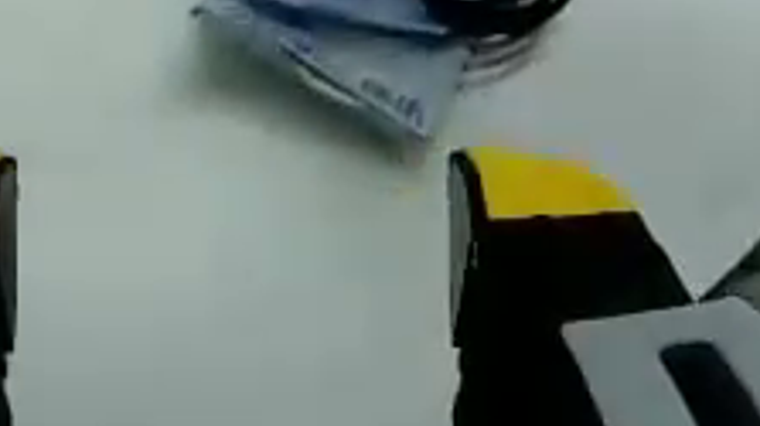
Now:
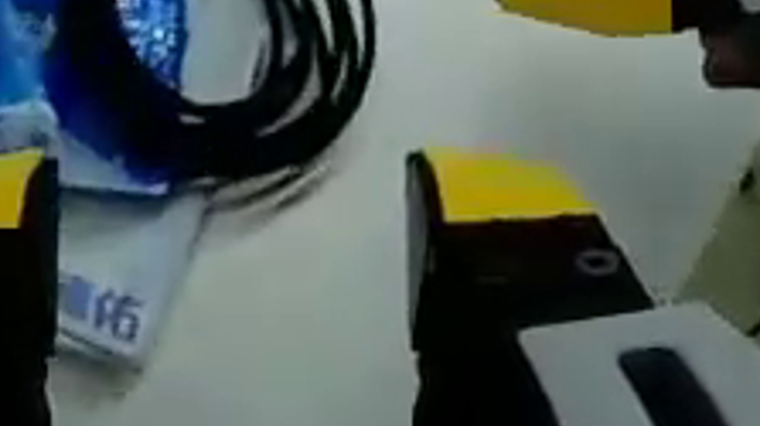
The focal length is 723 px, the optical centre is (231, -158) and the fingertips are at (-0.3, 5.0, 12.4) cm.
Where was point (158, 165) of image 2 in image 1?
[442, 17]
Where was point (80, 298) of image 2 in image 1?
[385, 97]
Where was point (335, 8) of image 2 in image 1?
out of view
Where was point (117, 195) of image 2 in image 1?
[414, 33]
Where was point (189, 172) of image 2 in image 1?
[460, 26]
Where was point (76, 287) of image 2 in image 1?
[382, 93]
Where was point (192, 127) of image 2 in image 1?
[460, 1]
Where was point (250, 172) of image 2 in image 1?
[500, 28]
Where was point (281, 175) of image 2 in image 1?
[514, 48]
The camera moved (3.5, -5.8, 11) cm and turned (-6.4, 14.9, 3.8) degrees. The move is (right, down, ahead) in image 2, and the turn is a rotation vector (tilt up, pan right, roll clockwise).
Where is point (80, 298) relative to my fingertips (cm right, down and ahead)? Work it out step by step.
Match in image 1: (385, 97)
Lens distortion: too large to triangulate
Depth ≈ 16.4 cm
Right of the camera ≈ -4.1 cm
Down from the camera ≈ 12.3 cm
Offset = (right, down, depth) - fingertips = (-4.1, 12.3, 16.4) - (-0.3, 5.0, 12.4) = (-3.8, 7.3, 4.0) cm
Between the fingers? no
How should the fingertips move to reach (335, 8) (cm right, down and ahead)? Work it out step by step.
Match in image 1: out of view, so can't triangulate
Depth ≈ 25.3 cm
Right of the camera ≈ 3.7 cm
Down from the camera ≈ 6.0 cm
Offset = (right, down, depth) - fingertips = (3.7, 6.0, 25.3) - (-0.3, 5.0, 12.4) = (4.0, 1.0, 12.9) cm
Between the fingers? no
